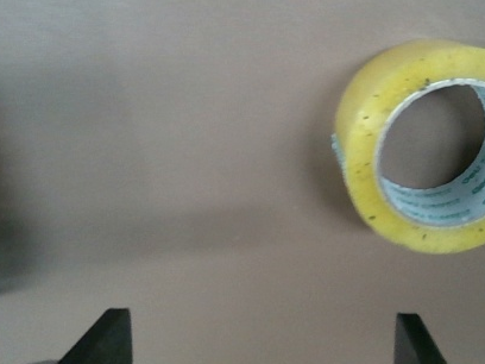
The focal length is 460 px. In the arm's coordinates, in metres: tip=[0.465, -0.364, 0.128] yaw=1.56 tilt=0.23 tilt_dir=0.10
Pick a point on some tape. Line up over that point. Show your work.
Tape: at (459, 215)
Spot straight below the gripper: (270, 199)
Gap right in the image ≈ 0.105 m
Gap up in the image ≈ 0.004 m
Image right, in the arm's axes = (cos(yaw), sin(yaw)) = (cos(1.56), sin(1.56)) = (0.011, 1.000)
Image up, in the arm's axes = (-sin(yaw), cos(yaw)) = (-1.000, 0.011)
Move = gap right * image right + gap up * image up = 0.105 * (0.011, 1.000) + 0.004 * (-1.000, 0.011) = (-0.003, 0.105) m
Goal = tip + move = (0.465, -0.364) + (-0.003, 0.105) = (0.462, -0.259) m
Length of the move = sqrt((-0.003)^2 + 0.105^2) = 0.105 m
Lined up before the move (within 0.02 m)? 0.105 >= 0.02, so no
